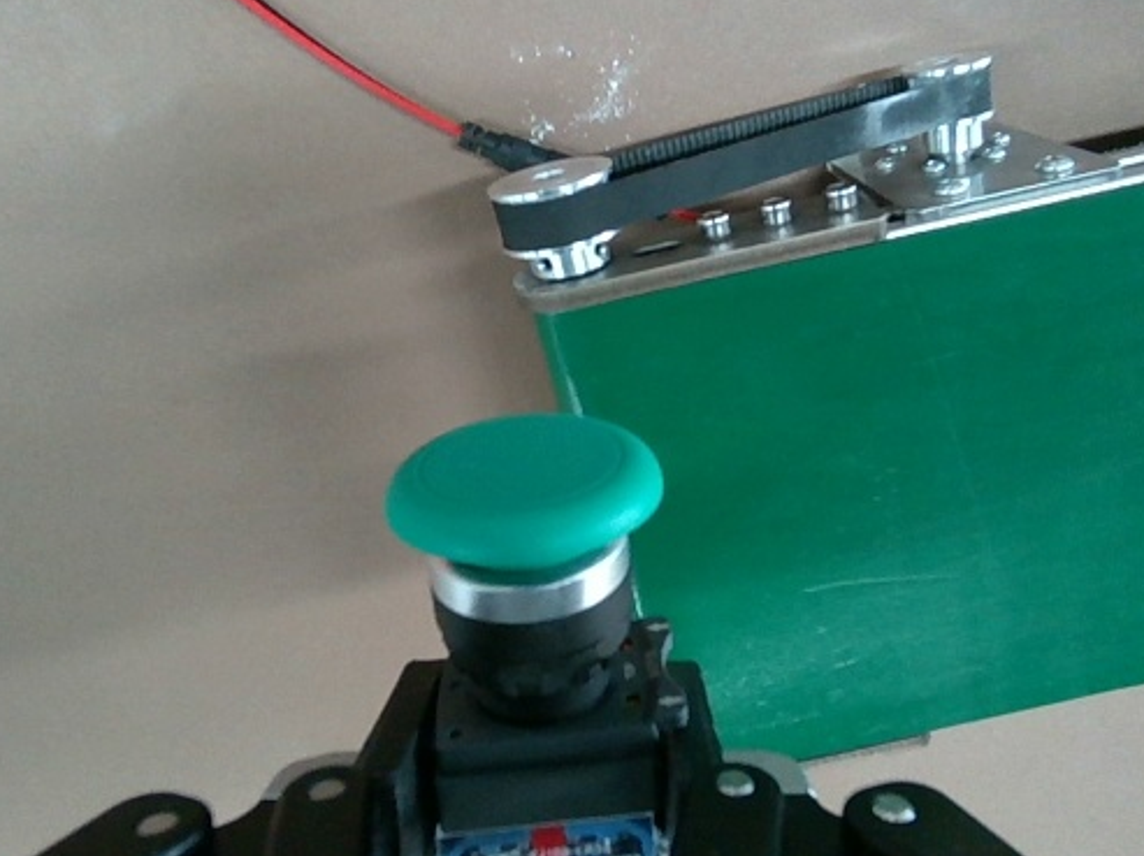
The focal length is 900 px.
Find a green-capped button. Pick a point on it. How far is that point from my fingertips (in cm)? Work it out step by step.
Where the fingertips would meet: at (554, 712), depth: about 16.4 cm
Green-capped button: at (513, 490), depth: about 12.2 cm
Forward = object depth - fingertip depth = 12.2 - 16.4 = -4.2 cm
Right of the fingertips: about -0.3 cm
Down from the fingertips: about -4.6 cm
Straight-line distance = sqrt(forward^2 + right^2 + down^2) = sqrt((-4.2)^2 + (-0.3)^2 + (-4.6)^2) = 6.2 cm
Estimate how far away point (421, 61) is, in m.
0.24
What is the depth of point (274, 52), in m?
0.23
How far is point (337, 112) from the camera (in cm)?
24.1
